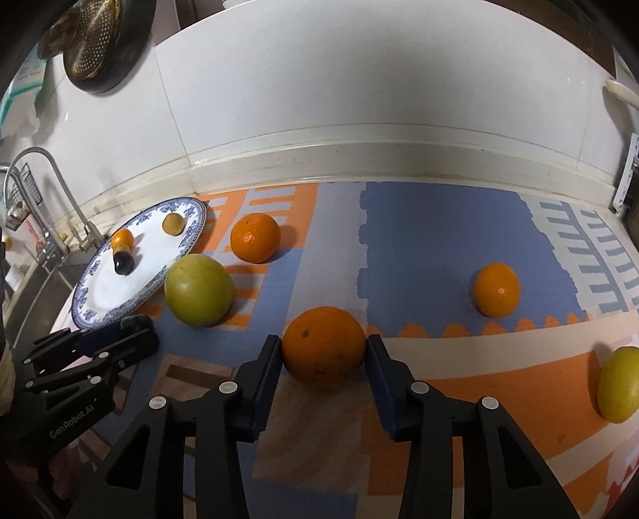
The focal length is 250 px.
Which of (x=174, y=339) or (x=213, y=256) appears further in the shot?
(x=213, y=256)

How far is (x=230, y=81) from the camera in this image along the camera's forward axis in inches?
8.06

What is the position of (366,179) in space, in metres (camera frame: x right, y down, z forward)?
(0.049, -0.107, 0.262)

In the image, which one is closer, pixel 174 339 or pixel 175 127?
pixel 174 339

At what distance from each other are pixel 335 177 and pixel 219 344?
222mm

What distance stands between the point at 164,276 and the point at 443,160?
12.27 inches

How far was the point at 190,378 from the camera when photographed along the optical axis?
12.9 centimetres

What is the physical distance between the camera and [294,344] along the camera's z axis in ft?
0.346

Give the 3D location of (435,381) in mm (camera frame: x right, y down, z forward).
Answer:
(59, 56, 111)

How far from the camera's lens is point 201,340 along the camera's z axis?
0.148 m

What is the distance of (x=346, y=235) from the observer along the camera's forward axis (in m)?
0.200

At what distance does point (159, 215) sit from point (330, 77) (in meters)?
0.279

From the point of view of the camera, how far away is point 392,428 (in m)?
0.063

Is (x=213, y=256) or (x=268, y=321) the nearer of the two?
(x=268, y=321)

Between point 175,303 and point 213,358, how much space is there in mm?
43

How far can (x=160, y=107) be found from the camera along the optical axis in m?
0.220

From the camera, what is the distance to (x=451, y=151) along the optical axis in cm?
22.8

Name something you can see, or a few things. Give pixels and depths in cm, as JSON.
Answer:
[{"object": "orange", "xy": [324, 346], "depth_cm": 10.0}]
